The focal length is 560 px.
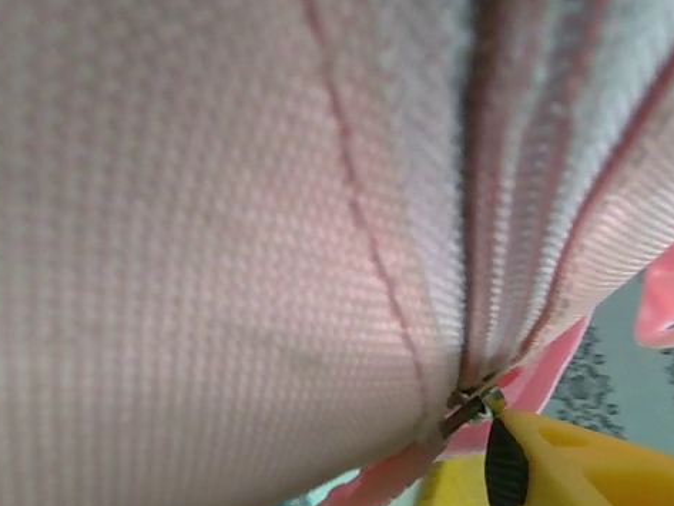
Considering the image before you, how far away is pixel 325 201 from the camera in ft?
0.208

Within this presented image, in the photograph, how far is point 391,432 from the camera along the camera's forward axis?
95 mm

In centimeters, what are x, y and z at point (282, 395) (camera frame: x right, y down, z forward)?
(-0.7, 1.9, 7.4)

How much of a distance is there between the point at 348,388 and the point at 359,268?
0.066ft

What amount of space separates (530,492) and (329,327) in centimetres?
3.6

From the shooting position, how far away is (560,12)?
2.25 inches

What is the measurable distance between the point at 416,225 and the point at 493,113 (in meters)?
0.017

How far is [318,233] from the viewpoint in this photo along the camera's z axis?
0.065m

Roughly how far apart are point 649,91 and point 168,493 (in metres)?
0.077

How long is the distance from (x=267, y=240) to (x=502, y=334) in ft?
0.164

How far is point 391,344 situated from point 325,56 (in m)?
0.043

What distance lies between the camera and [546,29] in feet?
0.191

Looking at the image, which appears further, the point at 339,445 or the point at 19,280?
the point at 339,445

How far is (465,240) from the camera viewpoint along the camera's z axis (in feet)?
0.252

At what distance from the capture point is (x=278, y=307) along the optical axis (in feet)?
0.219

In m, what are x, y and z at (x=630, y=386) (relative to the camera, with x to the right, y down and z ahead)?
(0.349, 0.159, 0.669)

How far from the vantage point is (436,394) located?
0.316 ft

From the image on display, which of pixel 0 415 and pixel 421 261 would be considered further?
pixel 421 261

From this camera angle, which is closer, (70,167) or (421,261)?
(70,167)

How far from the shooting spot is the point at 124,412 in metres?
0.061

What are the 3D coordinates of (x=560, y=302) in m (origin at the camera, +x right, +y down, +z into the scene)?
(0.038, 0.008, 0.095)
